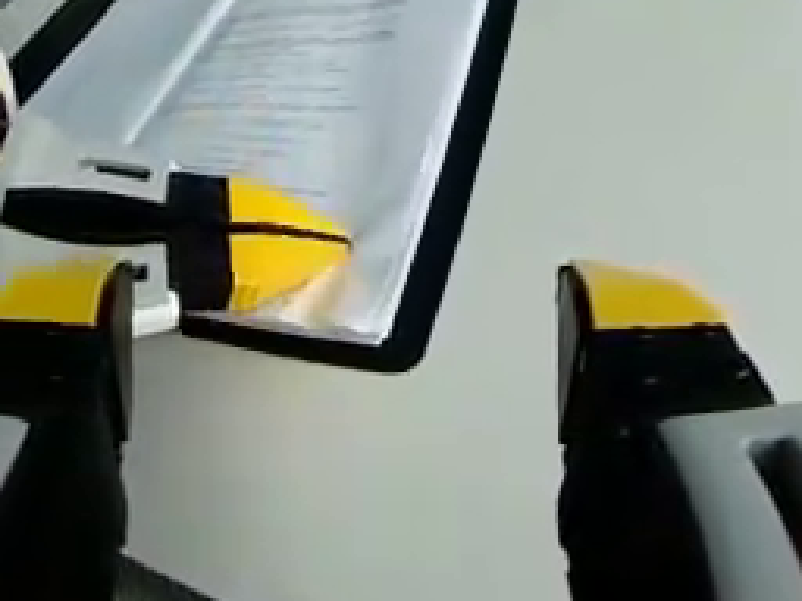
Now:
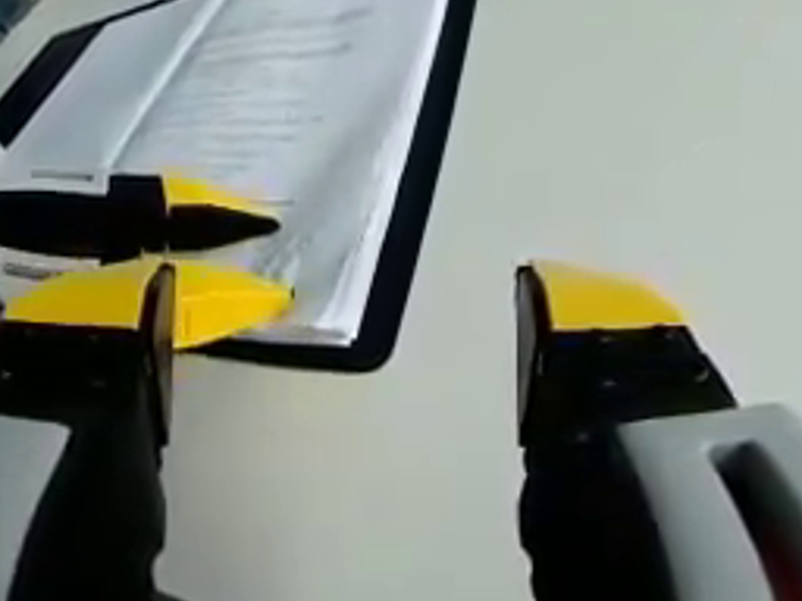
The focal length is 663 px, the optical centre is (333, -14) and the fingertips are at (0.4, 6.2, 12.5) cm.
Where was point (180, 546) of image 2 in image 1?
[185, 542]
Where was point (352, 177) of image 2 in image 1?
[388, 169]
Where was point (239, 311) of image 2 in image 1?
[270, 303]
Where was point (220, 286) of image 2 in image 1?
[250, 275]
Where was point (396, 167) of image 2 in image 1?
[434, 161]
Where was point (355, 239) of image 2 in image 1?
[390, 233]
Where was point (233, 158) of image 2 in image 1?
[264, 143]
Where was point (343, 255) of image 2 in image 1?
[377, 249]
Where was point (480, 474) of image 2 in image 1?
[517, 470]
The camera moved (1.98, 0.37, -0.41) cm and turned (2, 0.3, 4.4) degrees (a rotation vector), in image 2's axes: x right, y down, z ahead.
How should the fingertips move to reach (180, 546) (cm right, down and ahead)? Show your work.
Same point in image 1: (185, 542)
Lens distortion: too large to triangulate
Depth ≈ 15.0 cm
Right of the camera ≈ -4.9 cm
Down from the camera ≈ 17.8 cm
From the fingertips = (right, down, depth) - fingertips = (-4.9, 17.8, 15.0) - (0.4, 6.2, 12.5) = (-5.3, 11.6, 2.5) cm
Between the fingers? no
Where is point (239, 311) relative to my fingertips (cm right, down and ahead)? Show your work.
Same point in image 1: (270, 303)
Lens distortion: too large to triangulate
Depth ≈ 20.3 cm
Right of the camera ≈ -3.2 cm
Down from the camera ≈ 11.0 cm
From the fingertips = (right, down, depth) - fingertips = (-3.2, 11.0, 20.3) - (0.4, 6.2, 12.5) = (-3.6, 4.8, 7.8) cm
Between the fingers? no
